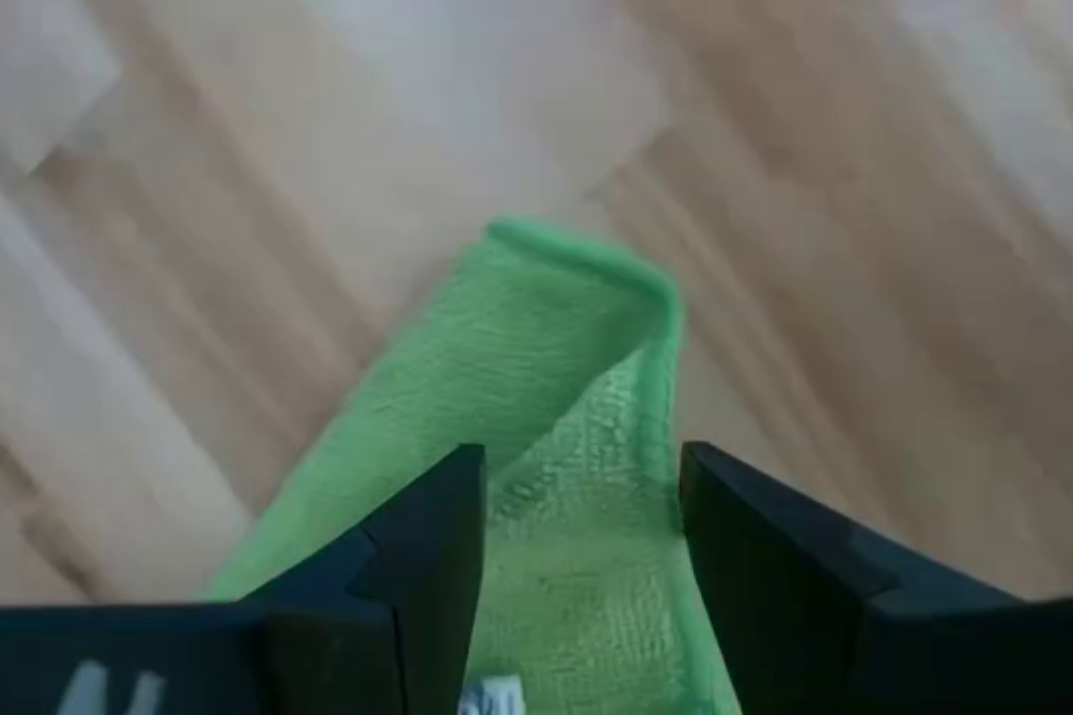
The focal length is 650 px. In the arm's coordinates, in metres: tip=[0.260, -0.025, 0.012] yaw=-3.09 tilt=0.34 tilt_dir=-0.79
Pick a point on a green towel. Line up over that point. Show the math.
Green towel: at (525, 370)
Spot straight below the gripper: (598, 446)
Error right in the image ≈ -0.015 m
Error up in the image ≈ 0.014 m
Image right, in the arm's axes = (cos(yaw), sin(yaw)) = (cos(-3.09), sin(-3.09)) = (-0.999, -0.052)
Image up, in the arm's axes = (-sin(yaw), cos(yaw)) = (0.052, -0.999)
Move = error right * image right + error up * image up = -0.015 * (-0.999, -0.052) + 0.014 * (0.052, -0.999) = (0.016, -0.013) m
New position = tip + move = (0.260, -0.025) + (0.016, -0.013) = (0.276, -0.038) m
Length of the move = sqrt(0.016^2 + (-0.013)^2) = 0.021 m
Already lined up (within 0.02 m)? 0.021 >= 0.02, so no
